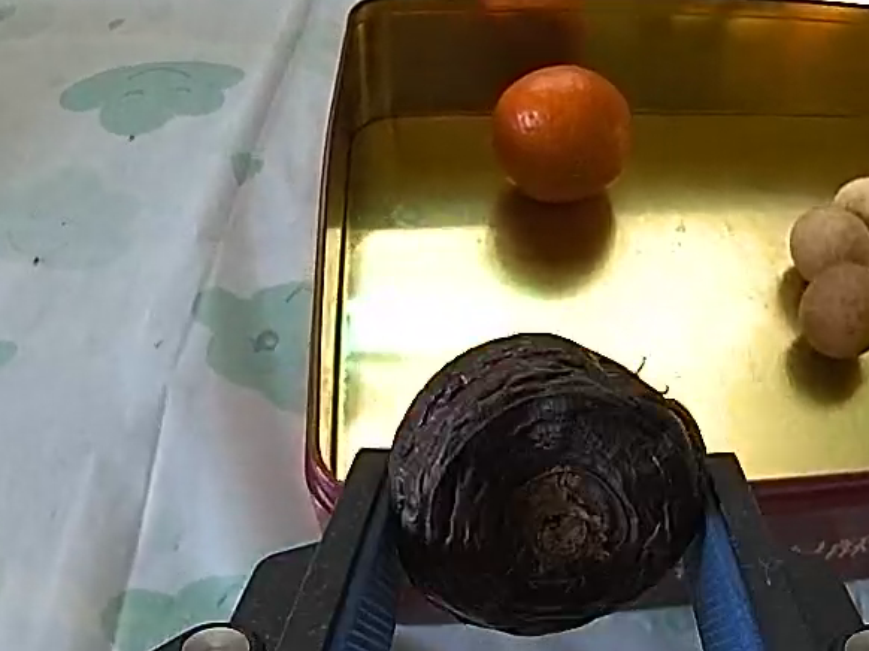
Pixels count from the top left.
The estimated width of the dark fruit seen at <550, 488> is 3.7 centimetres.
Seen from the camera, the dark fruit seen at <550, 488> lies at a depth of 10.2 centimetres.
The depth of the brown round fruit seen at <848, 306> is 23.3 centimetres.
